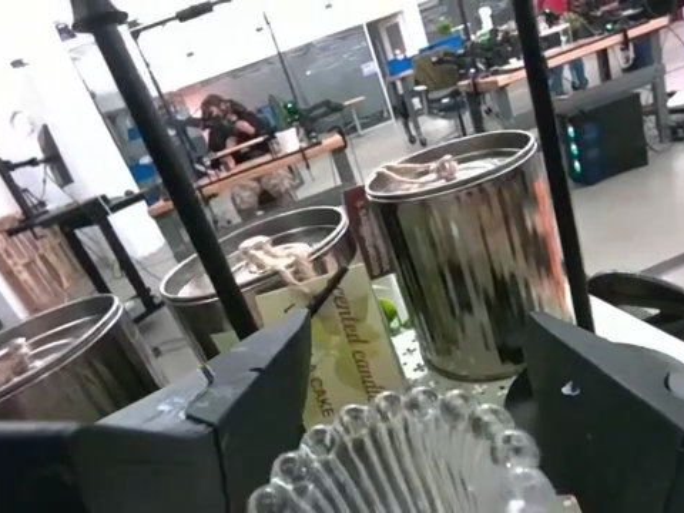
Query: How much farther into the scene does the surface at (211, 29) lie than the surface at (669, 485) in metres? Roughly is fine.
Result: 3.7 m.
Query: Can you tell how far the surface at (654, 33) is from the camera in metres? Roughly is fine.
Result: 2.7 m.
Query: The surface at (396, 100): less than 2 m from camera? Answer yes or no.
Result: No.
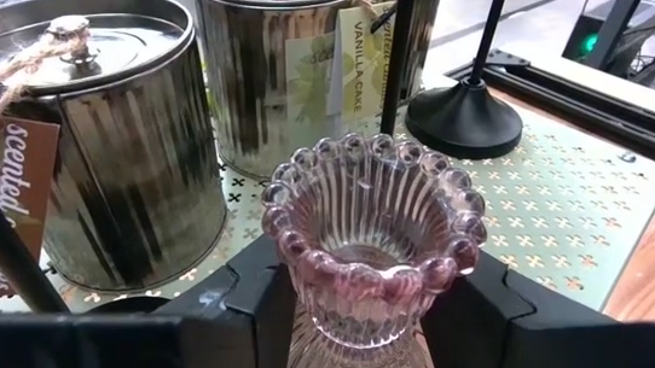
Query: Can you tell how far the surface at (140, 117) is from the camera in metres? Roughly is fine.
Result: 0.1 m.
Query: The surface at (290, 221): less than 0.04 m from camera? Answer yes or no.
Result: No.
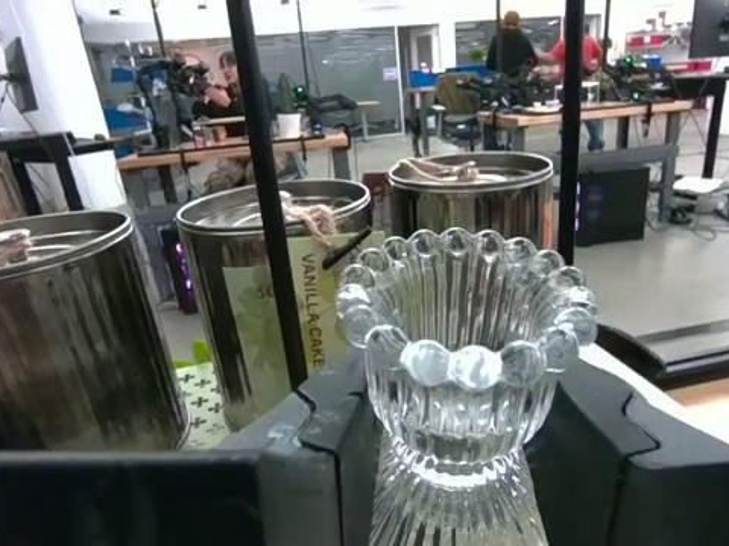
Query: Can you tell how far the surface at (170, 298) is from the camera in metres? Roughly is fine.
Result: 2.8 m.
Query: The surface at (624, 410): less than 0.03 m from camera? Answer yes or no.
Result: No.
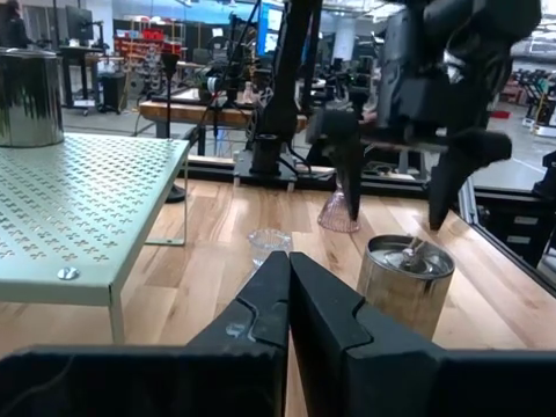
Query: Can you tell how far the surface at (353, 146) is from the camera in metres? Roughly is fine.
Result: 0.4 m.
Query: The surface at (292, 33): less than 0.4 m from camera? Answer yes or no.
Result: No.
